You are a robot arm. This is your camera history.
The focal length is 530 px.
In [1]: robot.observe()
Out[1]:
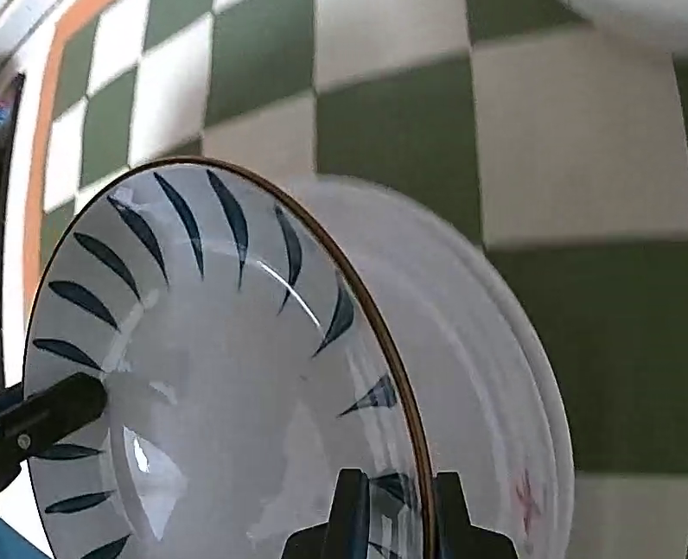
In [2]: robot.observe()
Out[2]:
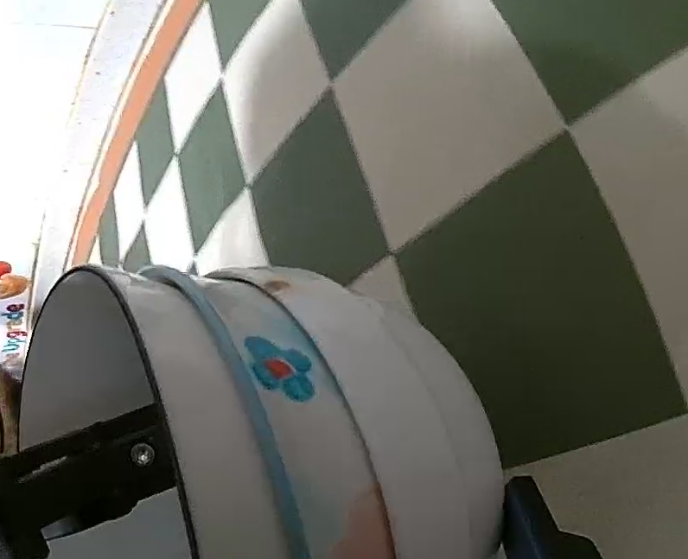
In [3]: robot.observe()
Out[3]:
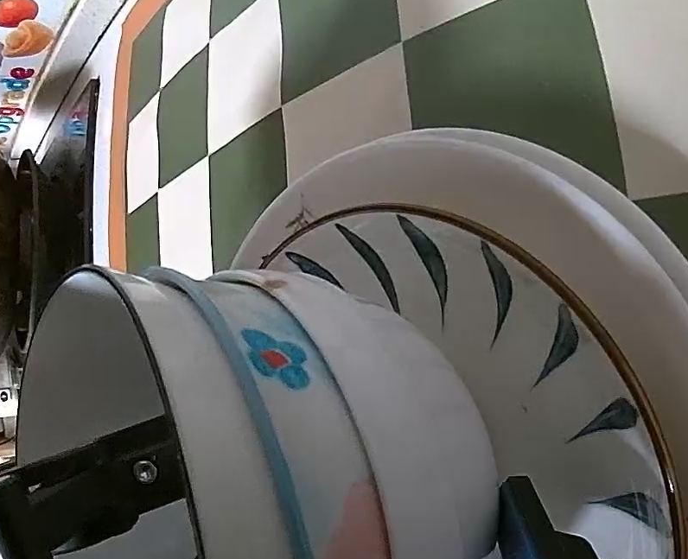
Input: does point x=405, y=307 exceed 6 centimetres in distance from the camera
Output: Yes
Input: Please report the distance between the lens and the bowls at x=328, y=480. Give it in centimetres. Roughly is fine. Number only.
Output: 7
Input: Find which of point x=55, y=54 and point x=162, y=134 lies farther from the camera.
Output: point x=55, y=54
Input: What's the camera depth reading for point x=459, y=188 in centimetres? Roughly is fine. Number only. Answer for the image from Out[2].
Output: 16
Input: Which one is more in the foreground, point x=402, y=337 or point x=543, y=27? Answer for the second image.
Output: point x=402, y=337
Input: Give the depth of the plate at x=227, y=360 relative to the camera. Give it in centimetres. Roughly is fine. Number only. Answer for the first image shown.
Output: 17
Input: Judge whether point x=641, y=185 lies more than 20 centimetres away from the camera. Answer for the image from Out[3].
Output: No
